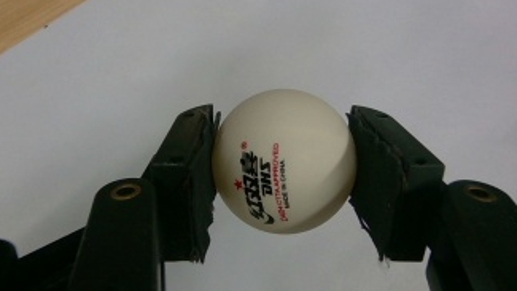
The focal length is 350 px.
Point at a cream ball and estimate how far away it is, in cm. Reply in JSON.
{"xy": [287, 162], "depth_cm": 8.1}
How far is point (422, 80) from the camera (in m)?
0.27
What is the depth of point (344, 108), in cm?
25.7
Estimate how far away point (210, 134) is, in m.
0.10
